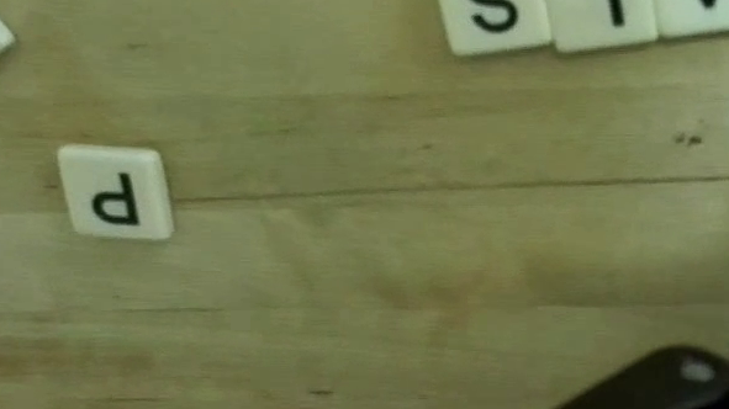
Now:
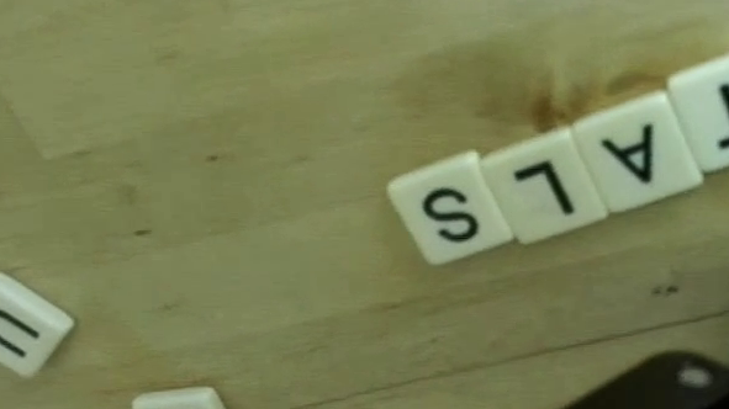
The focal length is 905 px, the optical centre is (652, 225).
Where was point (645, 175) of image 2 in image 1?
[709, 0]
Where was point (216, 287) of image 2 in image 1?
[197, 33]
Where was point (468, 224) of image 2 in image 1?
[507, 15]
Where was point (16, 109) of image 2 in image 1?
out of view
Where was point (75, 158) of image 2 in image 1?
out of view
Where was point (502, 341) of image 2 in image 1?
[499, 163]
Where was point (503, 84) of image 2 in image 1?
out of view
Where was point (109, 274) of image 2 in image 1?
out of view
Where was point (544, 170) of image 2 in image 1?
out of view
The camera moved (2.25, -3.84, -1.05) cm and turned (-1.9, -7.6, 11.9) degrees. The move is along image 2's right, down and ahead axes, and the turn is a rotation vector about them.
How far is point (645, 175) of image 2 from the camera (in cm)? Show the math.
Same point in image 1: (709, 0)
Lens distortion: small
Corrected for the turn = (709, 0) rotated by (1.9, 7.6, -11.9) degrees = (779, -55)
Shift in y = -55 - 175 = -230 px
Pixels from centre = -55 - 225 = -280 px
Depth = (focal length * move down - pixels from centre * move ahead) / shift = (905 * (-3.84) - (-280) * (-1.05)) / (-230) = (-3475.2 - 294) / (-230) = -3769.2 / (-230) = 16.4 cm
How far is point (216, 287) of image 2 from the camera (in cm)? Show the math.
Same point in image 1: (197, 33)
Lens distortion: small
Corrected for the turn = (197, 33) rotated by (1.9, 7.6, -11.9) degrees = (305, 95)
Shift in y = 95 - 287 = -192 px
Pixels from centre = 95 - 225 = -130 px
Depth = (focal length * move down - pixels from centre * move ahead) / shift = (905 * (-3.84) - (-130) * (-1.05)) / (-192) = (-3475.2 - 136.5) / (-192) = -3611.7 / (-192) = 18.8 cm
